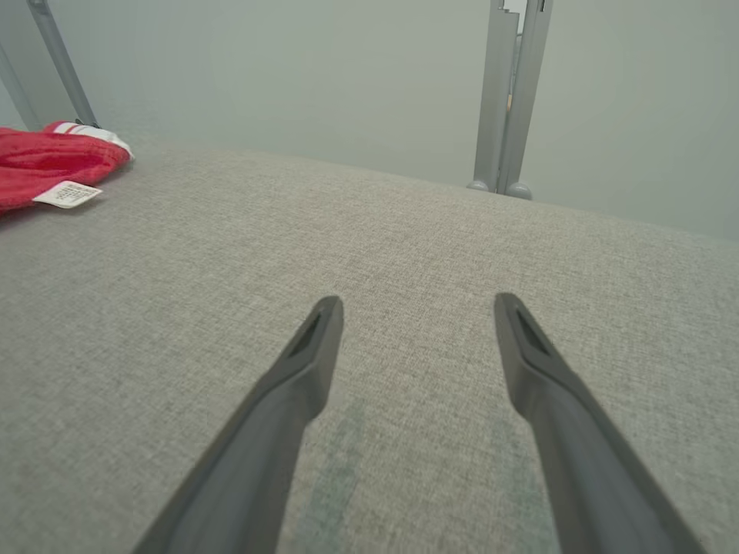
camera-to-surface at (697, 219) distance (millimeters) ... 477
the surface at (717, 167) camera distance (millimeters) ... 434
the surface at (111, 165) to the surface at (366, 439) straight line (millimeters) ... 307
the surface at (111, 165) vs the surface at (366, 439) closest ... surface at (366, 439)
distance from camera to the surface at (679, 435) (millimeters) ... 114
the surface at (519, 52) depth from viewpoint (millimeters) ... 479
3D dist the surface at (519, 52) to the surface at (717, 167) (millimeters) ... 294
